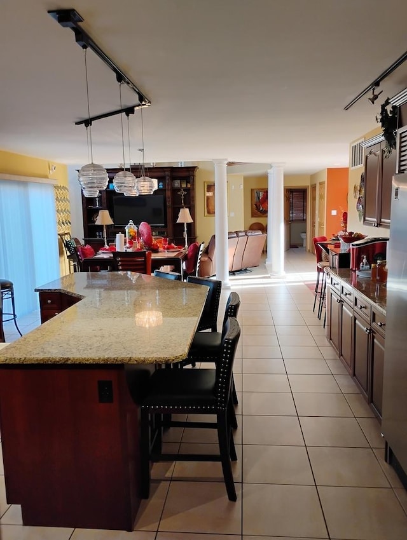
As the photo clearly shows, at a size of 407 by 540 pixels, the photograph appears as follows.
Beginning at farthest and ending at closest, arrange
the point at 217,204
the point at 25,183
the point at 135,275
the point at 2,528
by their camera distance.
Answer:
1. the point at 217,204
2. the point at 25,183
3. the point at 135,275
4. the point at 2,528

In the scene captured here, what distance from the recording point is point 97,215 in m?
10.7

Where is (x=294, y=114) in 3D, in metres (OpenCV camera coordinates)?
(0.86, -1.49, 3.94)

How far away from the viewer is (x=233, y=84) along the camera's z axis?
2953 millimetres

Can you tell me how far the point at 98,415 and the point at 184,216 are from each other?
6.51m

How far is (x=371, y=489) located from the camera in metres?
2.19

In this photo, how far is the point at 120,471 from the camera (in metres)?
1.91

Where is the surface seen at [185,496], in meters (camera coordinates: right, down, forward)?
(-0.10, 1.19, 2.17)

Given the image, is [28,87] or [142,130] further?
[142,130]

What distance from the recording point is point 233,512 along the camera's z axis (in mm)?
2043

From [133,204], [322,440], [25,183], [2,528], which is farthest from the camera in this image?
[133,204]

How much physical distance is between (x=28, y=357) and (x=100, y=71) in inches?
71.9

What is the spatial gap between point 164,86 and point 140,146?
9.96 feet

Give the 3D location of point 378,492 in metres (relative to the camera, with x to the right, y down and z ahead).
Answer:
(0.92, 1.17, 2.17)

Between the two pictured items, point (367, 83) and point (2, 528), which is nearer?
point (2, 528)

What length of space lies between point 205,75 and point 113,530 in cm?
269

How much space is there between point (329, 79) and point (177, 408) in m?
2.40

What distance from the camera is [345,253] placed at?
13.8 ft

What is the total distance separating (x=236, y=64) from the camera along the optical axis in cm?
254

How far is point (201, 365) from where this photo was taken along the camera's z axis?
404 cm

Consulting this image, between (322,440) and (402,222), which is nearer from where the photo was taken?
(402,222)

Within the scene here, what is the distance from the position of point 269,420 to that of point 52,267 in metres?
5.57

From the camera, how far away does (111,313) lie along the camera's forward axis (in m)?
2.55
